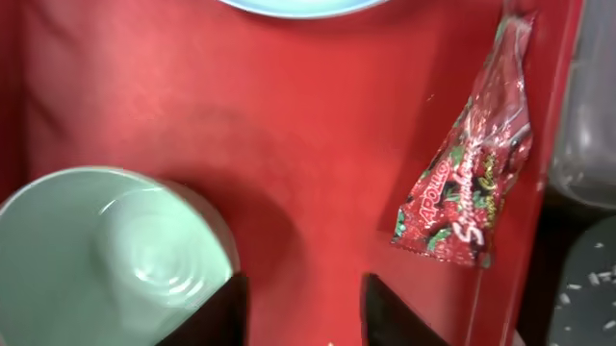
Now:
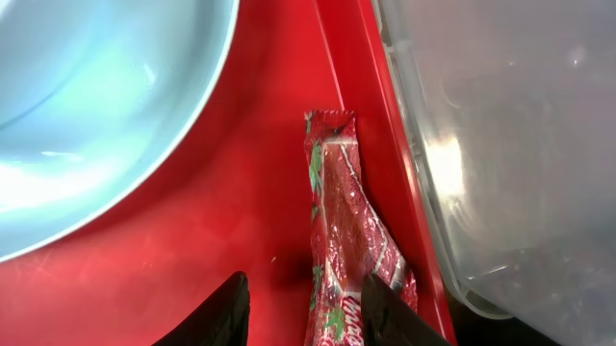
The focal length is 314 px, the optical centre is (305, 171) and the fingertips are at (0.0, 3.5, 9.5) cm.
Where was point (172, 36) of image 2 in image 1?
out of view
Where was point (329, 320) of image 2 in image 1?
[453, 152]
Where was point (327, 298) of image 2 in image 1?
[458, 135]
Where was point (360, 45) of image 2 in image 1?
out of view
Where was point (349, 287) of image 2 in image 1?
[480, 139]
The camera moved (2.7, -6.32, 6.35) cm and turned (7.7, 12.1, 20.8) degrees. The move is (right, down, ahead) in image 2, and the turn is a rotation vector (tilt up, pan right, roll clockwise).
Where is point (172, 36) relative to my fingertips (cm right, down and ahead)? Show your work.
Same point in image 1: out of view, so can't triangulate
Depth by eye ≈ 10.8 cm
Right of the camera = (x - centre x) × depth / focal length = (172 - 305) × 10.8 / 314 = -4.6 cm
Down from the camera = (y - centre y) × depth / focal length = (36 - 171) × 10.8 / 314 = -4.6 cm
Offset = (right, down, depth) - fingertips = (-4.6, -4.6, 10.8) - (0.0, 3.5, 9.5) = (-4.6, -8.1, 1.3) cm
Is that point where the fingertips would close? no
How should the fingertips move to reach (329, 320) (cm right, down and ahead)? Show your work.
Same point in image 1: (453, 152)
Lens distortion: small
Corrected for the turn = (453, 152) rotated by (-7.7, -12.1, -20.8) degrees = (371, 157)
Shift in y = 157 - 320 = -163 px
Pixels from centre = 157 - 171 = -14 px
Depth = (focal length × move down - pixels from centre × move ahead) / shift = (314 × (-6.32) - (-14) × 6.35) / (-163) = (-1984.48 - (-88.9)) / (-163) = -1895.58 / (-163) = 11.6 cm
Right of the camera = (x - centre x) × depth / focal length = (329 - 305) × 11.6 / 314 = 0.9 cm
Down from the camera = (y - centre y) × depth / focal length = (320 - 171) × 11.6 / 314 = 5.5 cm
Offset = (right, down, depth) - fingertips = (0.9, 5.5, 11.6) - (0.0, 3.5, 9.5) = (0.9, 2.0, 2.1) cm
Is that point where the fingertips would close? no
